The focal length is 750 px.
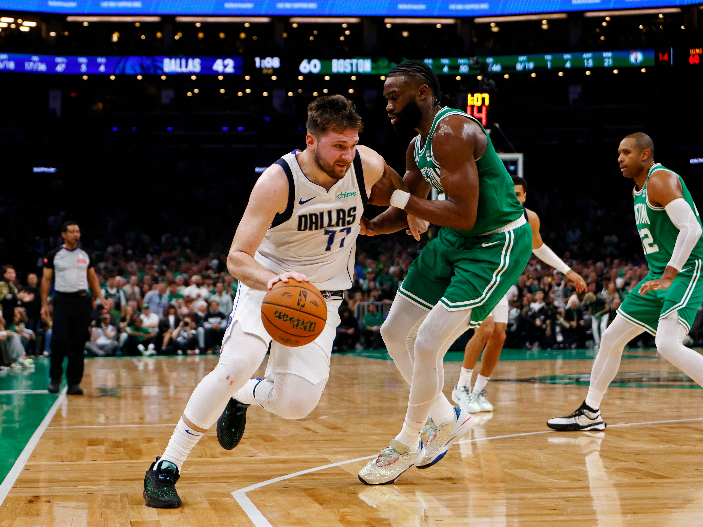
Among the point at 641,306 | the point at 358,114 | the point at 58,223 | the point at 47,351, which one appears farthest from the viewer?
the point at 58,223

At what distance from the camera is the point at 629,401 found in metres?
7.15

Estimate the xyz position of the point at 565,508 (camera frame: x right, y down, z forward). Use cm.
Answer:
(93, 106, 327)

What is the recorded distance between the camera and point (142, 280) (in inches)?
701

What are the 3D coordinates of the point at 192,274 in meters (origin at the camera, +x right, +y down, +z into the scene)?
(-3.86, 0.27, 18.06)

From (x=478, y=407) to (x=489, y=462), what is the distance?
2.09m

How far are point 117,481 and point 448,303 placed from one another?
192cm

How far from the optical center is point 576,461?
14.1 ft

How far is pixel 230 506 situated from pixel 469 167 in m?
1.93

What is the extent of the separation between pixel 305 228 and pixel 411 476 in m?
1.47

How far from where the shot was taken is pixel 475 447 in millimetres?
4762

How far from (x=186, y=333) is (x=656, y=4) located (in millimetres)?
21238

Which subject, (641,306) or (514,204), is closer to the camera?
(514,204)

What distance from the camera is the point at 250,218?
3.38 meters

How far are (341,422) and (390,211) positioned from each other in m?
2.33

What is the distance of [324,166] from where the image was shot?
3.58 meters

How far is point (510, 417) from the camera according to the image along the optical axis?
6058mm

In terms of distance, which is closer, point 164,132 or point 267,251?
point 267,251

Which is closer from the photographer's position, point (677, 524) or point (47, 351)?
point (677, 524)

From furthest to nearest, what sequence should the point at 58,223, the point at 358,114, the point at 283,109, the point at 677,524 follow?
the point at 283,109 → the point at 58,223 → the point at 358,114 → the point at 677,524

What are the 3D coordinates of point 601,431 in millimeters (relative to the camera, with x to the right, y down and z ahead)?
(1782, 1199, 5394)

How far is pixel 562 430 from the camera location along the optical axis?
17.7ft

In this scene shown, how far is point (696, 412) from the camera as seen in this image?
637 cm
